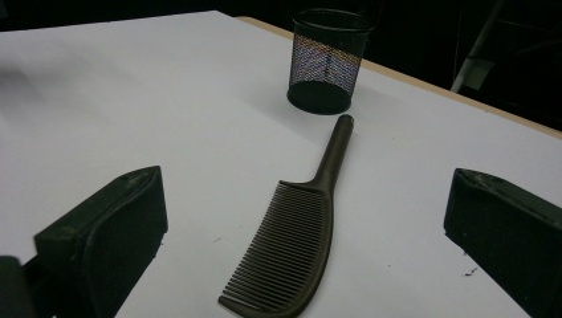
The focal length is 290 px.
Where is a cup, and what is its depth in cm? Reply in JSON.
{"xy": [333, 31], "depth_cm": 28.3}
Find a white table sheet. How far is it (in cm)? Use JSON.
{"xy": [135, 94], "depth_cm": 34.7}
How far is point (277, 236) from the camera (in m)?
0.201
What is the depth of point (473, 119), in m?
0.366
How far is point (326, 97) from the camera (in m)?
0.333
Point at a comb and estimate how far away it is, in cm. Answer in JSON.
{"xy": [272, 286], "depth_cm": 17.4}
